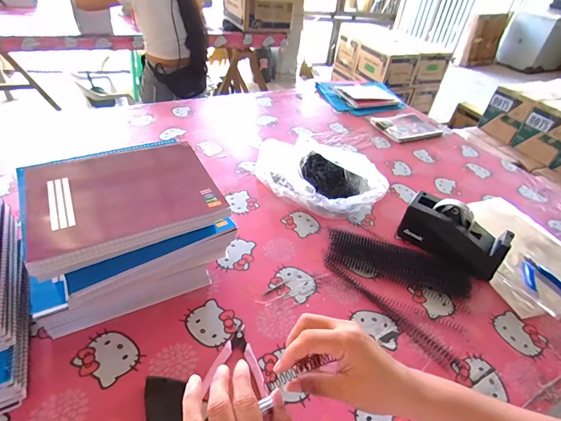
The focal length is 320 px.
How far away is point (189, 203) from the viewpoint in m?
0.48

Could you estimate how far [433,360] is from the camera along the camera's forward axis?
51.8cm

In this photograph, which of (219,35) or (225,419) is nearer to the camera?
(225,419)

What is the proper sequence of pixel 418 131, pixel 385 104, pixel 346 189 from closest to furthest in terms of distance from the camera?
pixel 346 189
pixel 418 131
pixel 385 104

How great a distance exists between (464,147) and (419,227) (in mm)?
585

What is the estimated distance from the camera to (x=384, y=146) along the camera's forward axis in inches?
41.68

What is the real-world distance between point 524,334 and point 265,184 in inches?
23.48

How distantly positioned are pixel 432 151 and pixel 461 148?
129 millimetres

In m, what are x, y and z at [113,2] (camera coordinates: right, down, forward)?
(-0.732, -0.910, 1.409)

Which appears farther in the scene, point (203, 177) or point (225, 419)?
point (203, 177)

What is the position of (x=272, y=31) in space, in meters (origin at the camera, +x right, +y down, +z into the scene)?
(-0.053, -1.133, 2.037)

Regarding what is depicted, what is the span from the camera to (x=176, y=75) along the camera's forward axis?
61.68 inches

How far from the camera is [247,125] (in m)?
1.06

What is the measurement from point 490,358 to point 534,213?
0.50 meters

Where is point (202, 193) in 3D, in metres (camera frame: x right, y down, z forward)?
(-0.119, -0.026, 0.493)

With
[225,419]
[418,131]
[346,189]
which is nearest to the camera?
[225,419]

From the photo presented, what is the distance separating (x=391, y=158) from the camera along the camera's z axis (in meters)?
0.98

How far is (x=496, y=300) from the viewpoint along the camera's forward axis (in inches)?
24.64

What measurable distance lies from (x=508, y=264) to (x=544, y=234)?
0.18 m

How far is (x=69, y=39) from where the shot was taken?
1.64 meters

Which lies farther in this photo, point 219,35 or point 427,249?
point 219,35

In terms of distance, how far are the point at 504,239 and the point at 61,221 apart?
2.435 ft

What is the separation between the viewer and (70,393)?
0.44m
